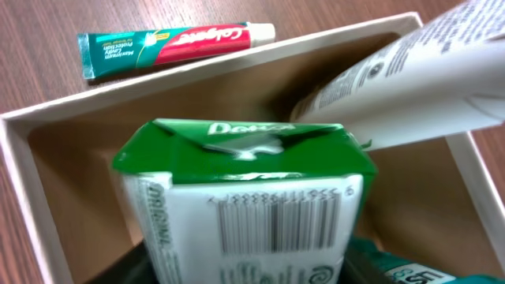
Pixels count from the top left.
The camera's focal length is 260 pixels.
(1) fingertips—the box near (432, 219) distance?
Solution: The box near (432, 219) is 13.6 centimeters away.
